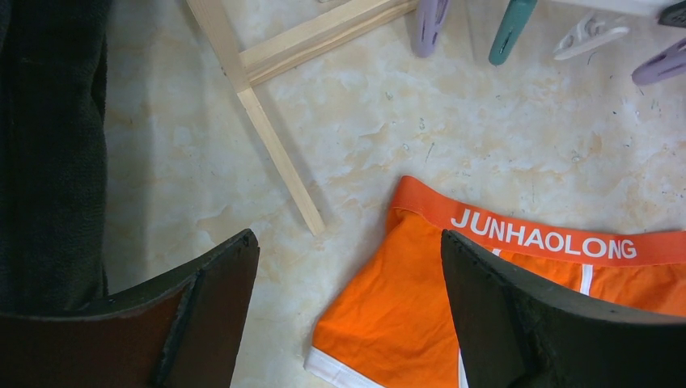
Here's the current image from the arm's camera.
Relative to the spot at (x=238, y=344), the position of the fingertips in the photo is higher.
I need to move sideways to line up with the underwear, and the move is 0.030 metres right.
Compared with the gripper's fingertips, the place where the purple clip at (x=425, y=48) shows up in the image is higher.
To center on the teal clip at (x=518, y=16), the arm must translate right.
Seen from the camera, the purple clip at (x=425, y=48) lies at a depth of 0.303 metres.
